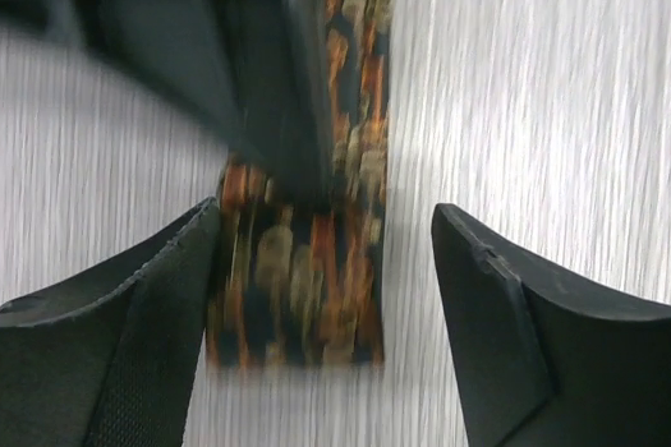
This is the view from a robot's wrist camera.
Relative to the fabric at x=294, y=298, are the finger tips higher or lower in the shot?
higher
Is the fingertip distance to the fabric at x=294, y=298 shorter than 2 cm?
no
